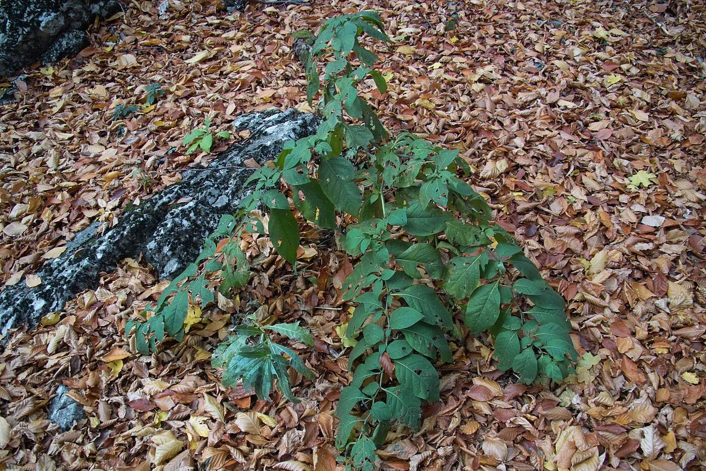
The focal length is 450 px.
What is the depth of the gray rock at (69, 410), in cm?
218.4
